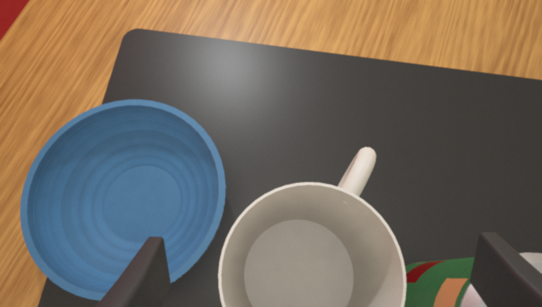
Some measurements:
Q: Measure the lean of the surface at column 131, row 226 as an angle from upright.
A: around 90 degrees
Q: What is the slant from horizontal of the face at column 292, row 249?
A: around 0 degrees
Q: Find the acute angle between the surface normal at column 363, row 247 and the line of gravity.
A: around 88 degrees
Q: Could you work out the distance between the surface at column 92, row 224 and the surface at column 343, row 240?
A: around 17.3 cm
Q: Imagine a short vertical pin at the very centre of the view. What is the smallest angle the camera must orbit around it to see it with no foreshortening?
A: around 72 degrees
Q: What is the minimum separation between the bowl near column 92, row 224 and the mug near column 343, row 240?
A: around 1.8 cm
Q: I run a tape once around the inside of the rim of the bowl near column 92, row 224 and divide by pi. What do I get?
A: around 12.0 cm
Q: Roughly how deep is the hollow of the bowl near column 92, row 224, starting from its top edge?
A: around 3.6 cm
